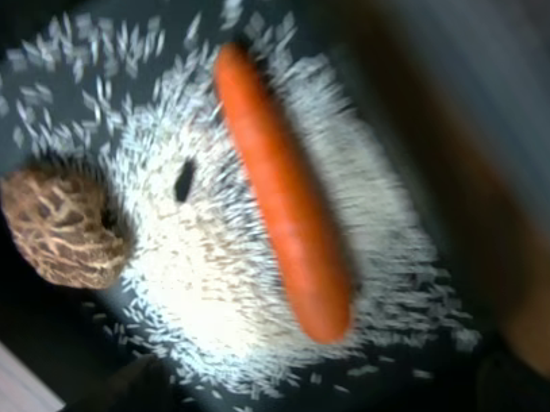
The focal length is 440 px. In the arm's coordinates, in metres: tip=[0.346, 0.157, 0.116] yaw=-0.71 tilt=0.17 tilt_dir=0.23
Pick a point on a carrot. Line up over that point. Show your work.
Carrot: at (296, 215)
Where the gripper would land: (299, 220)
Gap right in the image ~ -0.001 m
Gap up in the image ~ 0.002 m
Image right, in the arm's axes = (cos(yaw), sin(yaw)) = (cos(-0.71), sin(-0.71)) = (0.758, -0.652)
Image up, in the arm's axes = (-sin(yaw), cos(yaw)) = (0.652, 0.758)
Move = gap right * image right + gap up * image up = -0.001 * (0.758, -0.652) + 0.002 * (0.652, 0.758) = (0.001, 0.002) m
Goal = tip + move = (0.346, 0.157) + (0.001, 0.002) = (0.347, 0.159) m
Distance to move = sqrt(0.001**2 + 0.002**2) = 0.002 m
Lined up before the move (within 0.02 m)? 0.002 < 0.02, so yes
